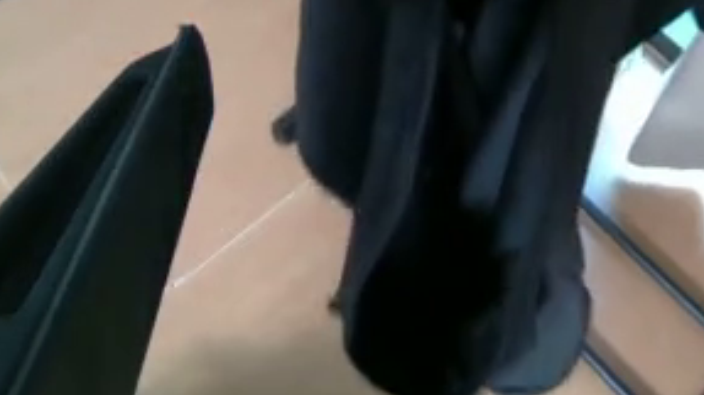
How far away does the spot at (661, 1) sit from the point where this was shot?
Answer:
The spot at (661, 1) sits about 552 mm away.
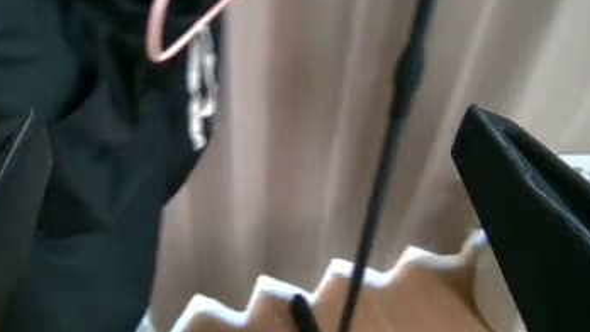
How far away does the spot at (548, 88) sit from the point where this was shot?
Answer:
The spot at (548, 88) sits about 1131 mm away.
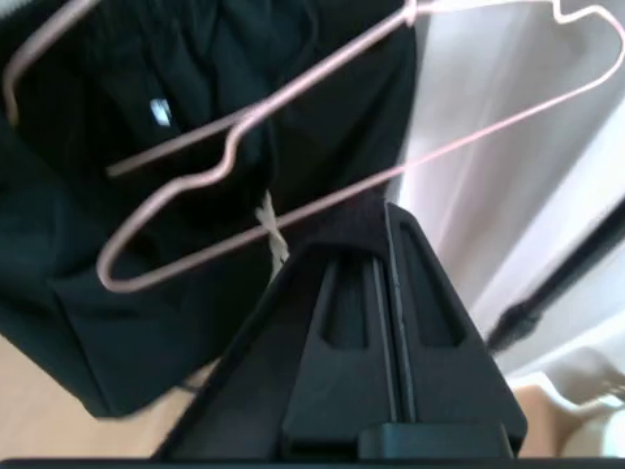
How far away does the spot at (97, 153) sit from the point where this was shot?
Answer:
The spot at (97, 153) sits about 345 mm away.
